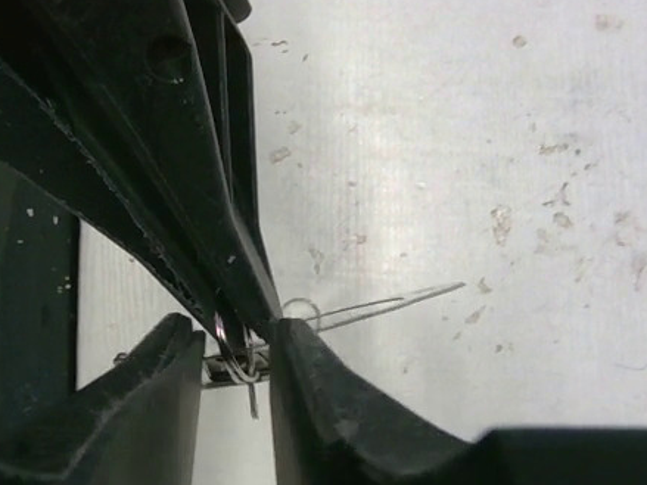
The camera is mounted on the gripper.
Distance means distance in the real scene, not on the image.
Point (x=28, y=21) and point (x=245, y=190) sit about 7 cm from each other.
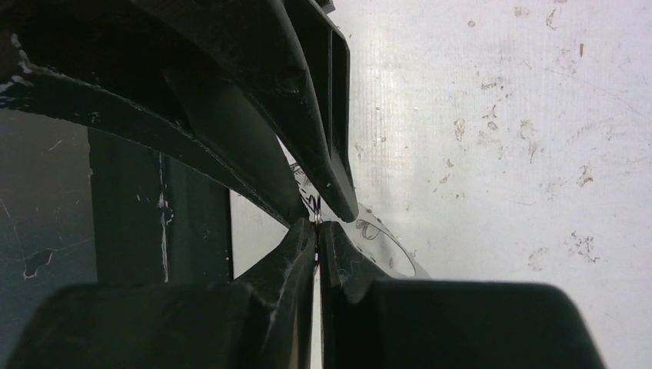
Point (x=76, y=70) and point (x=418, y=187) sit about 29 cm from each other.
